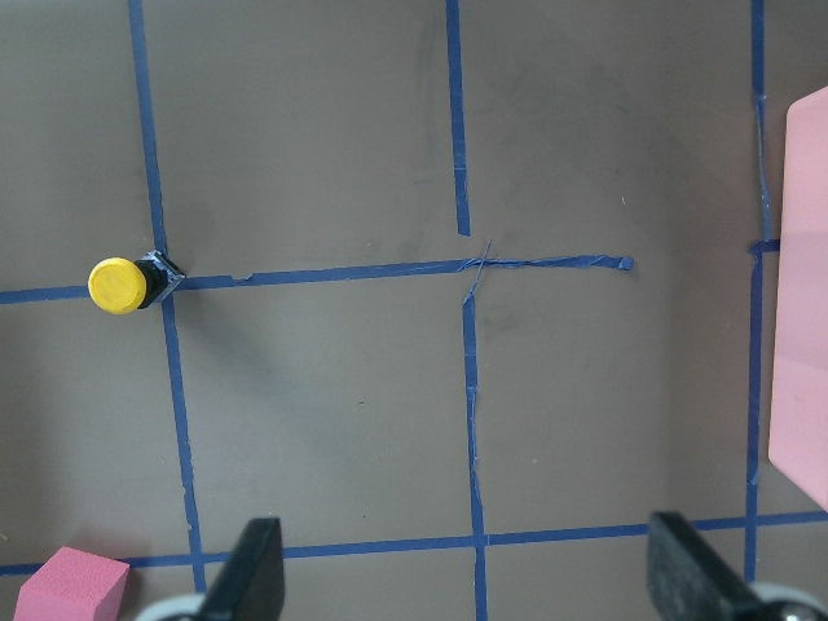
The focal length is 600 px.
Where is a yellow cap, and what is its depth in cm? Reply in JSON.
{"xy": [117, 278], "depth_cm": 40.4}
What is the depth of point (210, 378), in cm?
49.1
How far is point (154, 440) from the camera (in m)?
0.498
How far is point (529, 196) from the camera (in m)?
0.473
